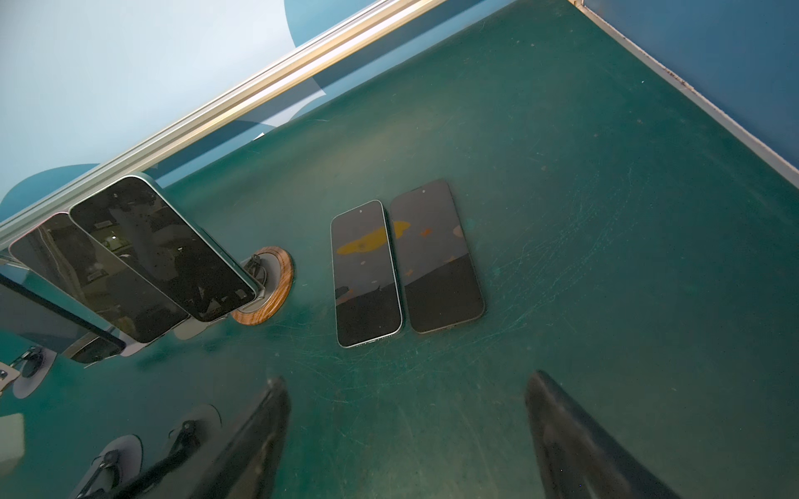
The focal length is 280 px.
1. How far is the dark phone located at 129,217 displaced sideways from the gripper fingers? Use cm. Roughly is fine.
22 cm to the left
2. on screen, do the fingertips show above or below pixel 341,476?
above
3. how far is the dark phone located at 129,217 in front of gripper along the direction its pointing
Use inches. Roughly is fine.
6 in
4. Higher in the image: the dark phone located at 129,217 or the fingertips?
the dark phone located at 129,217
